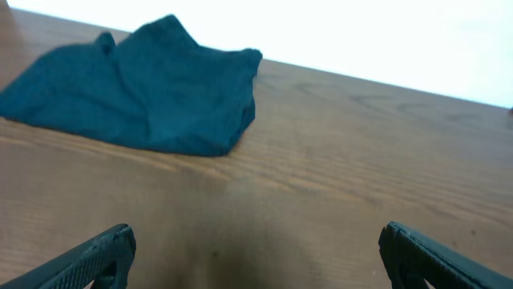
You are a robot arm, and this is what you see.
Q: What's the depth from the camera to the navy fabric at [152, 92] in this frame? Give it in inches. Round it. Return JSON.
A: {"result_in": 13}
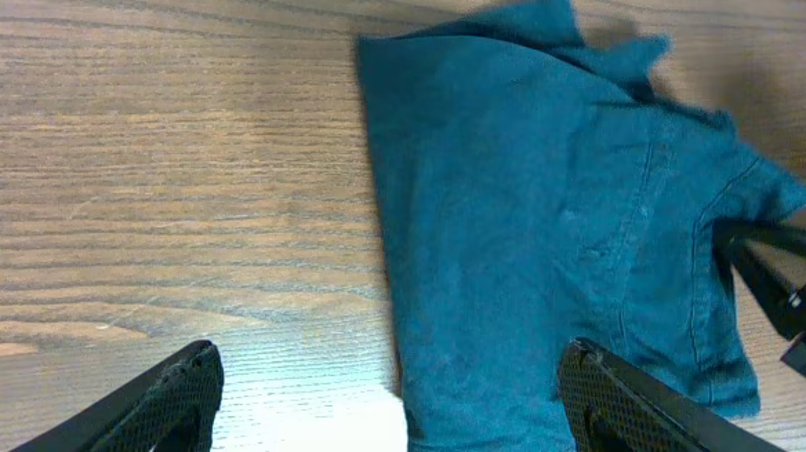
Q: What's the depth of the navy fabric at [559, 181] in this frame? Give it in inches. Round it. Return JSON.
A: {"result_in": 13}
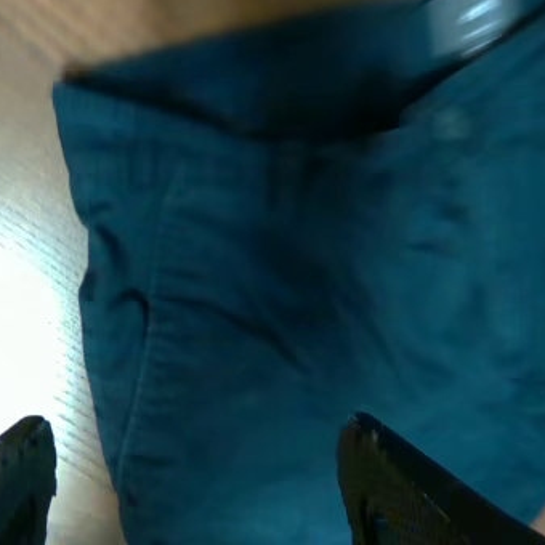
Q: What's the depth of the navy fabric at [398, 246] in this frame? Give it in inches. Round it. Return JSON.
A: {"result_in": 12}
